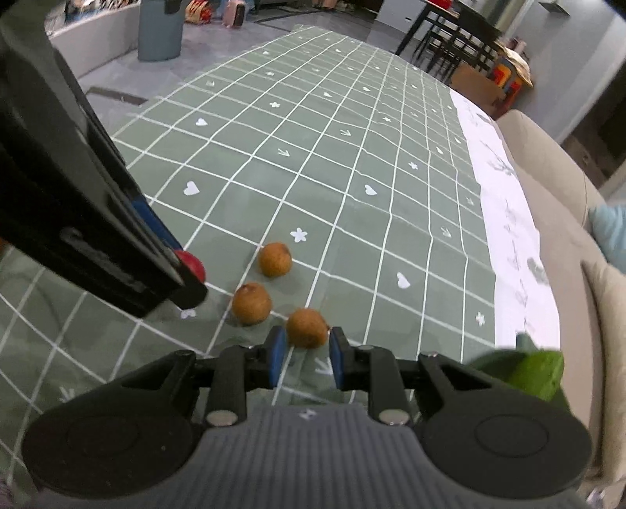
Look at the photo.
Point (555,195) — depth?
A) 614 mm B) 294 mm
A

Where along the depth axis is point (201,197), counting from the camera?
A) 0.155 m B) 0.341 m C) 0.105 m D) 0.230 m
D

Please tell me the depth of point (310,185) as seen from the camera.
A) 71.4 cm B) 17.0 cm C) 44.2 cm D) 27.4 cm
D

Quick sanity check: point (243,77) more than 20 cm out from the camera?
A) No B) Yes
B

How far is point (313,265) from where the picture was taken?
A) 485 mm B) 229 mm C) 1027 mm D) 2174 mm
B

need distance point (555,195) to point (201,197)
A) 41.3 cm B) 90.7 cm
B

